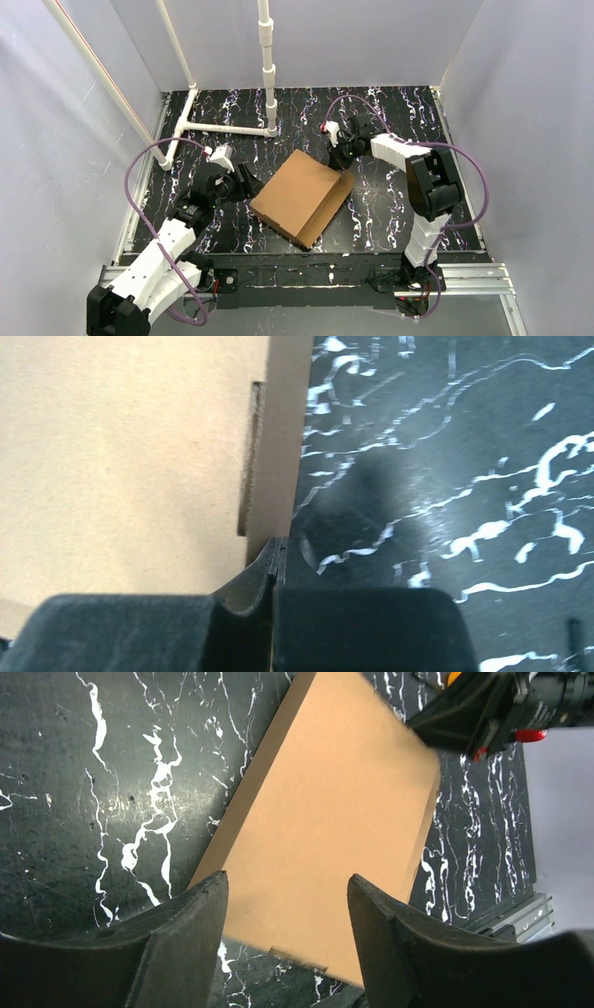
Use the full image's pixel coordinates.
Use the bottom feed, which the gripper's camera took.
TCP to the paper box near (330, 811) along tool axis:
10.8 cm
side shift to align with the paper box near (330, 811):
3.6 cm to the right
